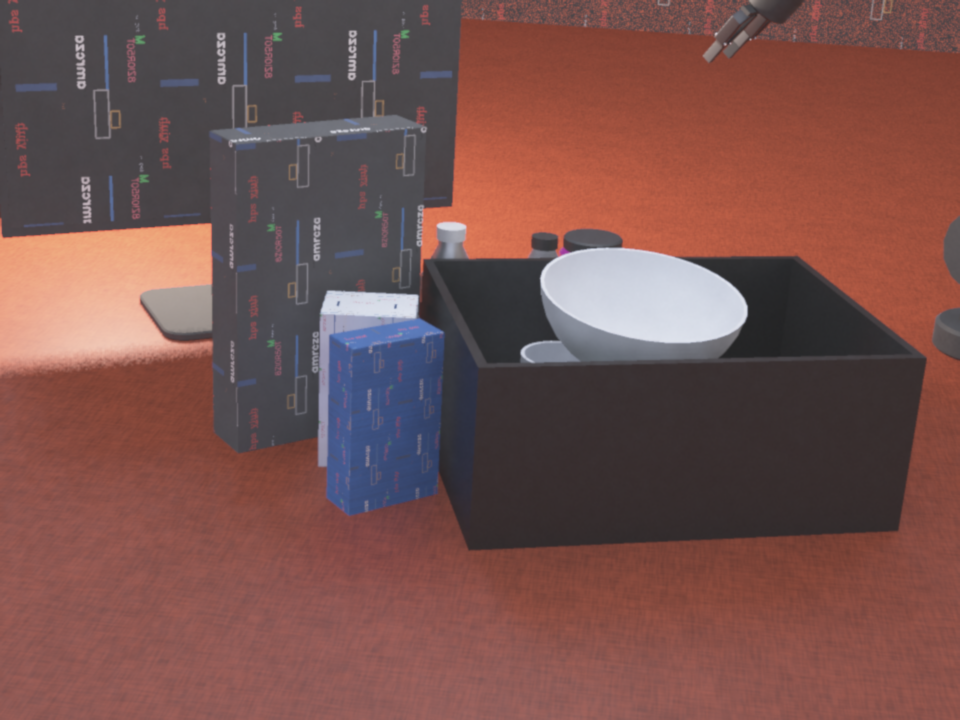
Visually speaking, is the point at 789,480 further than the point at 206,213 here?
No

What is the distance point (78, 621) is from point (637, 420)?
1.593 ft

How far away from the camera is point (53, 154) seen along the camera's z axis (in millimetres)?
1699

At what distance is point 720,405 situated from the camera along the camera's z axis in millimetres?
1312

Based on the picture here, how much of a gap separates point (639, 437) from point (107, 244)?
1.04 m

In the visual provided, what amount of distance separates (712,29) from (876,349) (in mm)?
2871

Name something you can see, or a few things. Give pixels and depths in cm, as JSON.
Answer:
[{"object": "bowl", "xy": [639, 306], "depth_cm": 152.3}, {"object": "box", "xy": [298, 250], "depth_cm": 144.0}]

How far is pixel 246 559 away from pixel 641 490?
13.56 inches

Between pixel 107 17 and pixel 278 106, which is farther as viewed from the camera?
pixel 278 106

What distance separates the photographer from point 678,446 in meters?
1.32

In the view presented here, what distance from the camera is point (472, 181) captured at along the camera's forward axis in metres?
2.52

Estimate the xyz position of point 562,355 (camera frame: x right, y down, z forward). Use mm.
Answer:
(82, -4, 1513)

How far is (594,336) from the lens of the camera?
4.483 feet

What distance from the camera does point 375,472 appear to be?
1366 mm

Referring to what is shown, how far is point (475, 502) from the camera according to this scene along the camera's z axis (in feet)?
4.27

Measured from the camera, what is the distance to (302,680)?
1.12 meters

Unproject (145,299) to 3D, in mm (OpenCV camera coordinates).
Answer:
(-407, -74, 1856)

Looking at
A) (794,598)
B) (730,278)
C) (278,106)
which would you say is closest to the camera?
(794,598)
